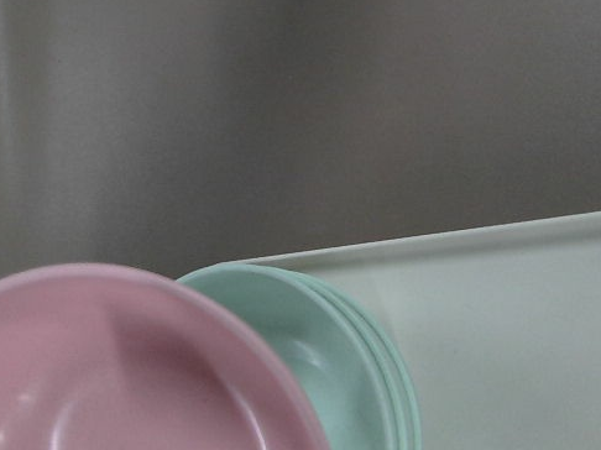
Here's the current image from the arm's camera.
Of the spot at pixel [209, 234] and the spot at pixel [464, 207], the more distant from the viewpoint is the spot at pixel [209, 234].
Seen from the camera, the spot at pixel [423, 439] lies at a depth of 11 in.
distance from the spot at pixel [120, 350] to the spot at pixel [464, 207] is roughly 7 in
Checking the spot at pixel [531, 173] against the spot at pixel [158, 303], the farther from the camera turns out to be the spot at pixel [531, 173].
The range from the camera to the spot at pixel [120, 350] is 8 in.
